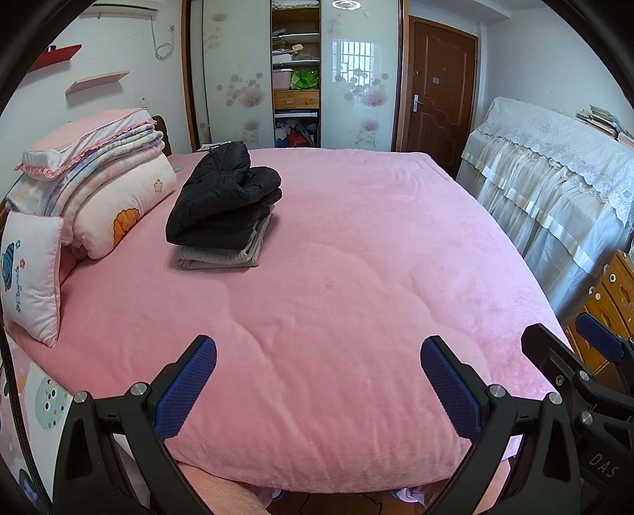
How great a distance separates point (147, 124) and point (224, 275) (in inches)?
34.32

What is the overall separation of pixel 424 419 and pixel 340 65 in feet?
7.771

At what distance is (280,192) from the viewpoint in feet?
2.249

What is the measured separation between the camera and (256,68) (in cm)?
167.6

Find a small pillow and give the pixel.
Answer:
[29, 273]

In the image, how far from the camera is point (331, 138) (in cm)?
204.2

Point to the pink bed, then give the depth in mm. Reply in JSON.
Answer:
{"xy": [357, 258], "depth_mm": 635}

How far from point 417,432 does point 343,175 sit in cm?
112.3

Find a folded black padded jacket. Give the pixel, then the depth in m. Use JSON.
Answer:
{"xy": [223, 195], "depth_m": 0.516}

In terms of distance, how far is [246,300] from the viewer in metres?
0.521

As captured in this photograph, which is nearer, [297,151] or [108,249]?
[108,249]

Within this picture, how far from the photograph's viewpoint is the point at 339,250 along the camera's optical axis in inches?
26.05

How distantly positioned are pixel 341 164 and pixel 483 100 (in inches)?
96.43

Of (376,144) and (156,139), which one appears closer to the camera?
(156,139)

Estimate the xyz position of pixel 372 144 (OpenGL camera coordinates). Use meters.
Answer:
(0.555, 1.224, -2.134)

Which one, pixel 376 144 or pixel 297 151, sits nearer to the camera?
pixel 297 151

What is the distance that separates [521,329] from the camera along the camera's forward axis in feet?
1.361

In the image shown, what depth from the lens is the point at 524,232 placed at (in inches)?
40.05

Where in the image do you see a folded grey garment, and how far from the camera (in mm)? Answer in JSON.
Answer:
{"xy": [221, 254], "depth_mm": 601}

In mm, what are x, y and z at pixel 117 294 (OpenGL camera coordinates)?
(-572, -75, -527)

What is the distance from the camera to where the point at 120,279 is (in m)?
0.574
